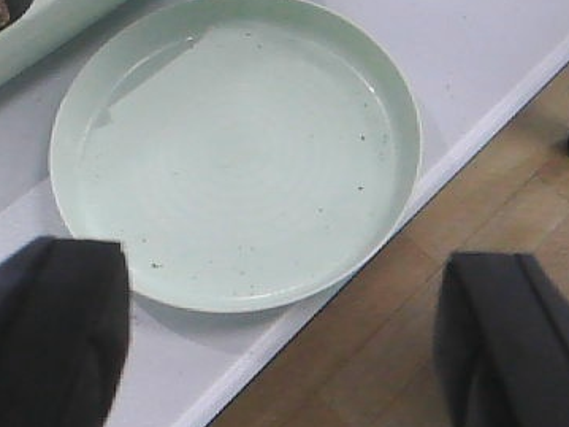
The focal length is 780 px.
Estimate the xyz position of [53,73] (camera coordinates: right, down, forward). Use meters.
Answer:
(-0.129, -0.078, 0.431)

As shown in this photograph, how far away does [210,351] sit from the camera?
1.186 ft

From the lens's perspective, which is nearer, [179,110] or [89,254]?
[89,254]

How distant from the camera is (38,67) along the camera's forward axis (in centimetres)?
43.3

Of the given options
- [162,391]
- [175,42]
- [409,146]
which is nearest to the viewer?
[162,391]

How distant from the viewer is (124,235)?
0.381 m

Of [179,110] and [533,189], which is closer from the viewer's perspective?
[179,110]

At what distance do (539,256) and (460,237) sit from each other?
119mm

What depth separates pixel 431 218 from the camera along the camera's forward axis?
1225 mm

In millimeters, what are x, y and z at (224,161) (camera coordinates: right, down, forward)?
(-31, -27, 399)

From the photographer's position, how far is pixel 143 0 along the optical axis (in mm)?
450

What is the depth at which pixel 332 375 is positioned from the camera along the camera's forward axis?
112.9 centimetres

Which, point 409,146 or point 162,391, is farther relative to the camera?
point 409,146

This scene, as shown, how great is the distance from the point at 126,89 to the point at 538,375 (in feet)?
1.181

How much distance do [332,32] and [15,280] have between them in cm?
34.5

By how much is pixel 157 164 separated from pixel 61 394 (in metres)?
0.322

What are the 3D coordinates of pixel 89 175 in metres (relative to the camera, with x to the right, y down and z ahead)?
(-0.099, -0.019, 0.396)

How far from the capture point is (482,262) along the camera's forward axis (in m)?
0.108

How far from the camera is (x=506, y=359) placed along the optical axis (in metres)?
0.089

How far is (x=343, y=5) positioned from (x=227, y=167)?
0.127m

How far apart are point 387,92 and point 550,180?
0.914 metres

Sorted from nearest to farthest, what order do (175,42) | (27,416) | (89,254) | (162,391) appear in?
(27,416), (89,254), (162,391), (175,42)

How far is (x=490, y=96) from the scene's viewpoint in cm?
41.6
